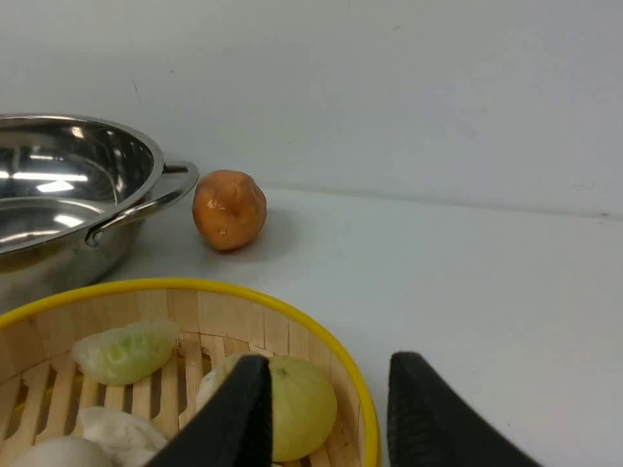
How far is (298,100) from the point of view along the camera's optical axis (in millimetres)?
573

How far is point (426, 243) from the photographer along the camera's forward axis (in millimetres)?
525

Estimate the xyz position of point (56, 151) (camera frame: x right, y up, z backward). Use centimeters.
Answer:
(-24.1, 7.8, -56.2)

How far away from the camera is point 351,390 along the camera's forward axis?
0.946 ft

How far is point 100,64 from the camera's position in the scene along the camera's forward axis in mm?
589

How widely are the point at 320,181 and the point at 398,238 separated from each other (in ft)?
0.410

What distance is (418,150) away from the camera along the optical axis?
577mm

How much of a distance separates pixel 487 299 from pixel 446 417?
0.383 m

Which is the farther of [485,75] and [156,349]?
[485,75]

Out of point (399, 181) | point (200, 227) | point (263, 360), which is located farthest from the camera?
point (399, 181)

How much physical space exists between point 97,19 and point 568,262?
48.4 centimetres

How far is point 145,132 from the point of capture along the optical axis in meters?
0.620

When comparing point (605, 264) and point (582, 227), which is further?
point (582, 227)

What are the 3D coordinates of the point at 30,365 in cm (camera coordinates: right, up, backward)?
(-16.3, -7.7, -34.2)

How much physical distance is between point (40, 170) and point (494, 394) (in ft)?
1.473

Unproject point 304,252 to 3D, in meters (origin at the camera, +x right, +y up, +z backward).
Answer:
(-0.006, -0.017, -0.506)

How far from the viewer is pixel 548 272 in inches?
19.25

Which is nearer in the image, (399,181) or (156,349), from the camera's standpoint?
(156,349)

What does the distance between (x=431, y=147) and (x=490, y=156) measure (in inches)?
2.22

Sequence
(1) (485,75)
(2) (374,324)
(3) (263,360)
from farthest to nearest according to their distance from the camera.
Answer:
(1) (485,75) > (2) (374,324) > (3) (263,360)

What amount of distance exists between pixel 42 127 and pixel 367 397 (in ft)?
1.438

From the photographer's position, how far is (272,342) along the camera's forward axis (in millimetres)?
358

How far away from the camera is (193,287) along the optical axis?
0.364 metres
